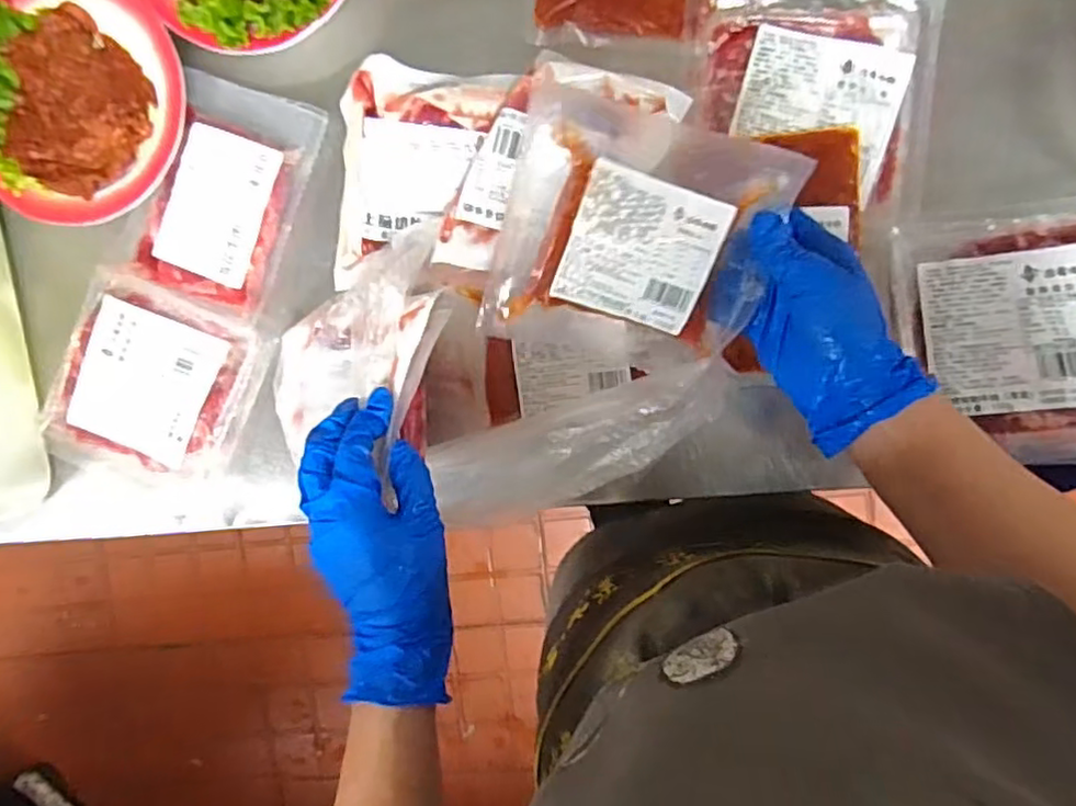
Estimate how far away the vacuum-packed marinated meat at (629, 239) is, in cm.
39.3
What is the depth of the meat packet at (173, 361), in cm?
51.3
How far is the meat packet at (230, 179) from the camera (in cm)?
49.8
